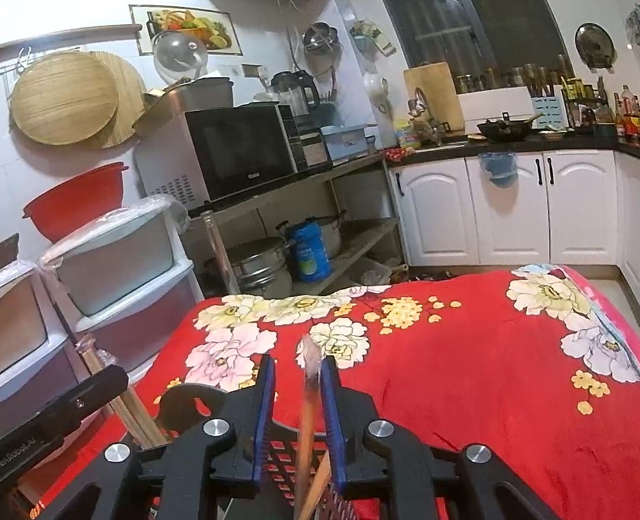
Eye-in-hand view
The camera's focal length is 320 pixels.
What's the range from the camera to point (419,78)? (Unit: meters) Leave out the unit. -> 1.814
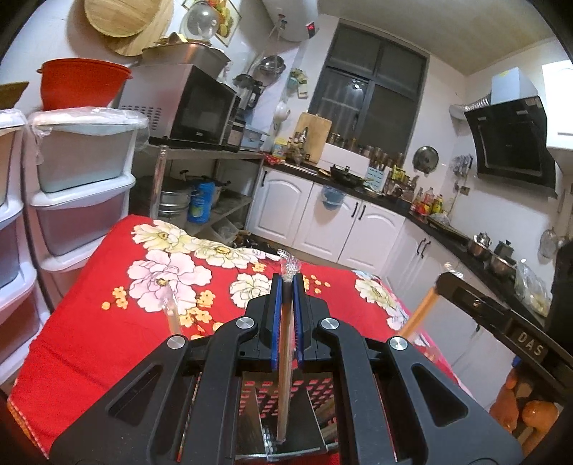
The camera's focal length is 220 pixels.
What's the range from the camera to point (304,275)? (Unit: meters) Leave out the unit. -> 0.534
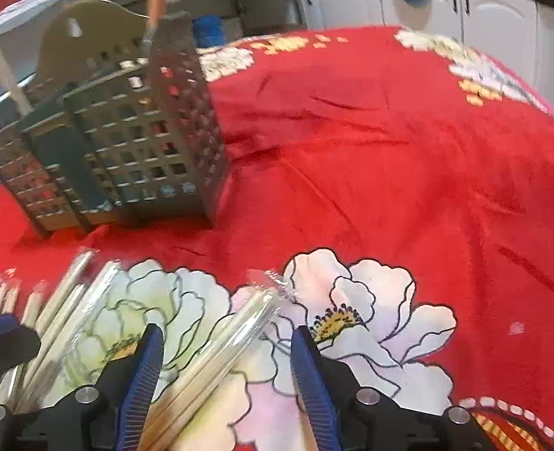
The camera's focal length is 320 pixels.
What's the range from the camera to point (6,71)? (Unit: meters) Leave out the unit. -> 0.179
